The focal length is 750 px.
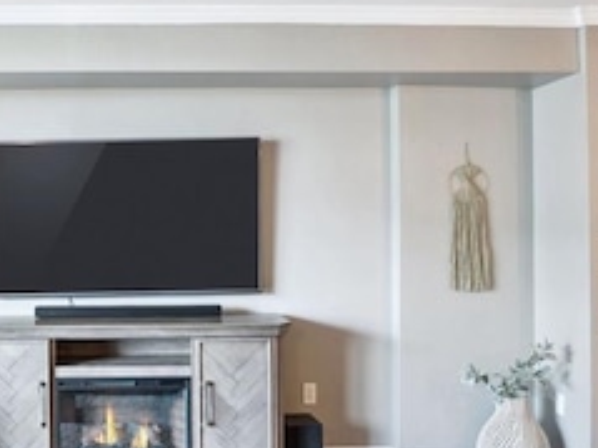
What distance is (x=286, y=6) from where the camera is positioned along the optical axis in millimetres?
3653

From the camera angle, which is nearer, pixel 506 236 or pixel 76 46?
pixel 76 46

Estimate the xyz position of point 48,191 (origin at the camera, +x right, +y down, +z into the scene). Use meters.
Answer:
(-1.35, -0.18, 3.86)

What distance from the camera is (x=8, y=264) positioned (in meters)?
3.82

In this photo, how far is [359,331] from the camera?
4.34m

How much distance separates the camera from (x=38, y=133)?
3.94m

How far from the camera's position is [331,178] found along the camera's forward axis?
432cm

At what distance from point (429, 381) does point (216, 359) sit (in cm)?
124

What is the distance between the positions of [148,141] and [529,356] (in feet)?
7.75

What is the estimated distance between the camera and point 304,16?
3.71 meters

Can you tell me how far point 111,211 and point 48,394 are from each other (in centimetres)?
102

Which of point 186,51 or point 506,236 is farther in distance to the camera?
point 506,236

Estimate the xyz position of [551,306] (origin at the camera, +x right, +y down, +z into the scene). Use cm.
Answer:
(126, 43, 429)

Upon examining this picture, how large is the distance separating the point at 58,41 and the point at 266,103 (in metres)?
1.24

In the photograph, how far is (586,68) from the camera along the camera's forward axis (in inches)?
159

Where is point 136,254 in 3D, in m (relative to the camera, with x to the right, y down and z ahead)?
(-0.89, 0.16, 3.97)

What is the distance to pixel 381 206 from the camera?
439 cm

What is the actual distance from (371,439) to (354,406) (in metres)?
0.21

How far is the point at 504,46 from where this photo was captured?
400cm

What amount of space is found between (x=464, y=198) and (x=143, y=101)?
5.96 feet
